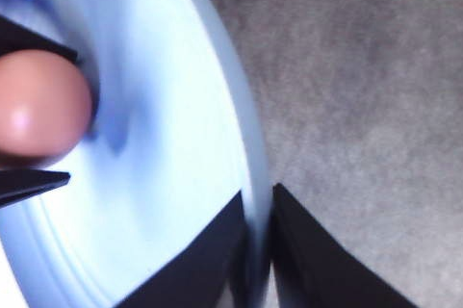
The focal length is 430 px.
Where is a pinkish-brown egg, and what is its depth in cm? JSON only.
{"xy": [27, 107], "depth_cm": 15.1}
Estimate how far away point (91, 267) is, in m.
0.19
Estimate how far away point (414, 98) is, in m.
0.21
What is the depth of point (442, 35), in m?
0.20
